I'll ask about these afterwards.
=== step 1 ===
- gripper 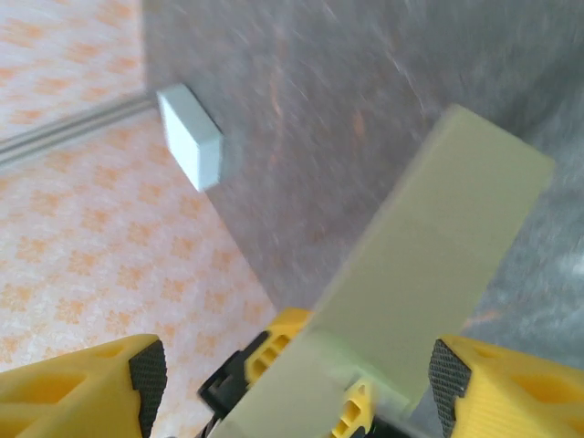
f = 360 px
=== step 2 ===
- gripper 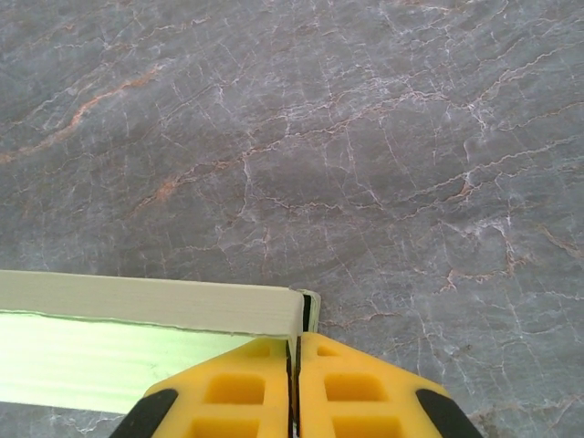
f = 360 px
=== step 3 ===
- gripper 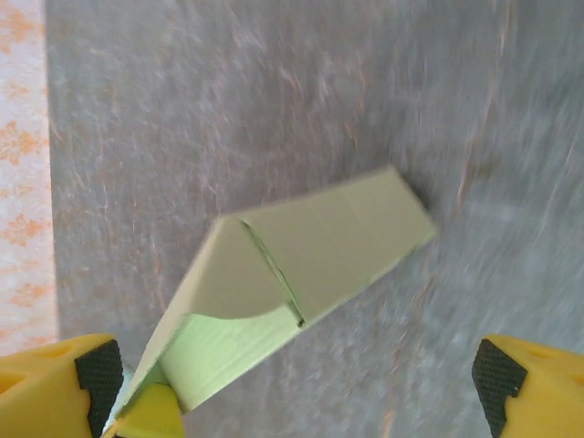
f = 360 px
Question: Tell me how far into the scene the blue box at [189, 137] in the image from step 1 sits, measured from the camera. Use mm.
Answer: 504 millimeters

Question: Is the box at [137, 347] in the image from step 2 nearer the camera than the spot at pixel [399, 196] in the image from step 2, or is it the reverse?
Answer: the box at [137, 347] in the image from step 2

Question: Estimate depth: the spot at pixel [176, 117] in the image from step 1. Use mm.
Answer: 504 millimeters

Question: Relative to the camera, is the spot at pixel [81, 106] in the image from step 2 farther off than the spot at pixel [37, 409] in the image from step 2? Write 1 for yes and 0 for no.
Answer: 1

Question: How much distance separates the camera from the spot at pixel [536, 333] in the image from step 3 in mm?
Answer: 176 millimeters

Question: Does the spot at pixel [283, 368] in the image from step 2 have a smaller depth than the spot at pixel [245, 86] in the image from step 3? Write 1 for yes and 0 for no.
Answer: 1

